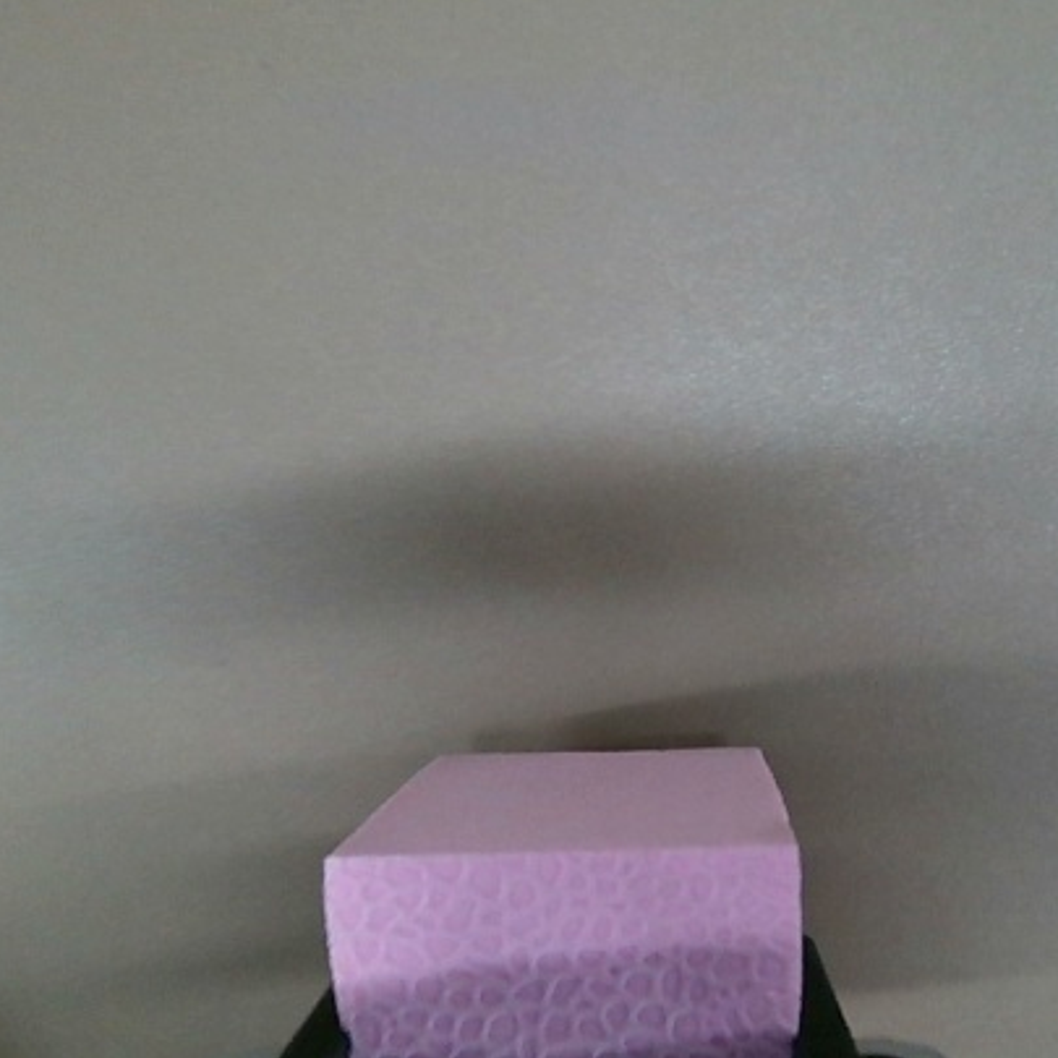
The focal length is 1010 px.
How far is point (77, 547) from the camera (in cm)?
20.5
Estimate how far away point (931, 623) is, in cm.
19.5
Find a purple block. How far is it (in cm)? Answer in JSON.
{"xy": [562, 931], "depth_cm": 12.4}
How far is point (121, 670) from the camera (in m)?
0.208
